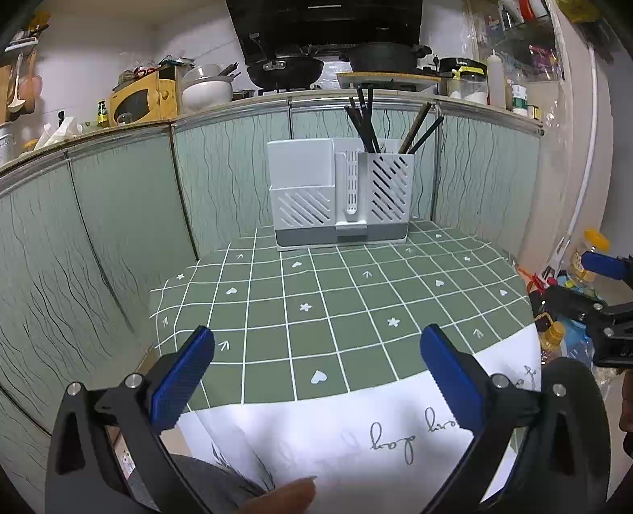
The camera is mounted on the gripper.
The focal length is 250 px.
Say the depth of point (165, 122). Tell me briefly. Maybe 66.6 cm.
Determine whether point (145, 387) or point (502, 335) is closer to the camera. Tell me briefly. Point (145, 387) is closer.
Which is the far one, point (276, 158) or point (454, 241)? Tell me briefly. It would be point (454, 241).
Is point (128, 200) in excess of 100 cm from the lens? Return a boolean. False
Estimate, in the real 3D scene, the distance from point (276, 158) to point (165, 122). Tell me briefly. Estimated: 64.0 cm.
What's the straight distance from point (335, 221) over to point (145, 387)? Tell me briefly. ~38.1 cm
Does point (335, 221) lie beyond 54 cm of the camera? Return a boolean. False
